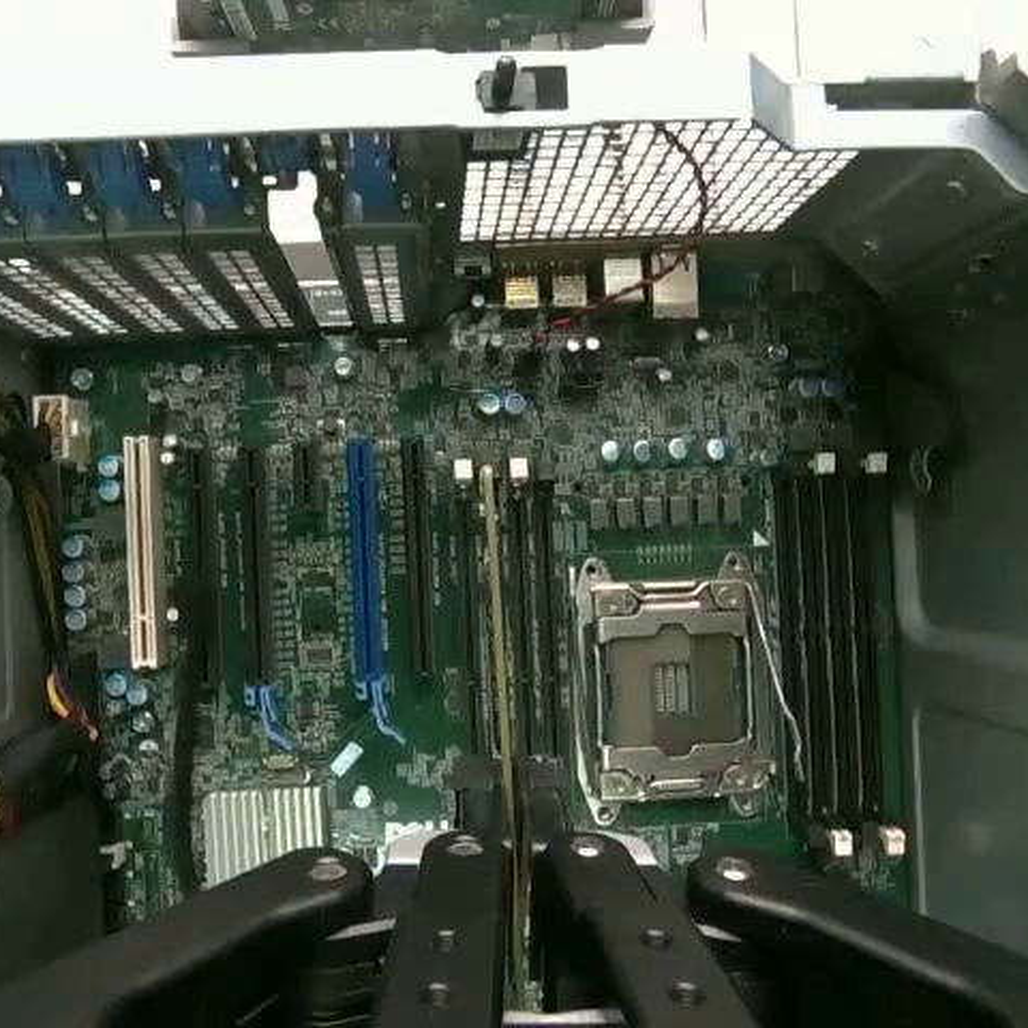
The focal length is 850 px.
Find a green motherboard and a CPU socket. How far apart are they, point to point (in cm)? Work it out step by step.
Green motherboard: at (641, 440), depth: about 32.3 cm
CPU socket: at (664, 679), depth: about 32.7 cm
Gap across the image: about 9.3 cm
Depth gap = 32.7 - 32.3 = 0.4 cm
Distance = sqrt(gap across the image^2 + depth gap^2) = sqrt(9.3^2 + 0.4^2) = 9.3 cm
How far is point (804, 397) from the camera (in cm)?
33.1
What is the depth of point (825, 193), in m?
0.259
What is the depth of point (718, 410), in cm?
33.3
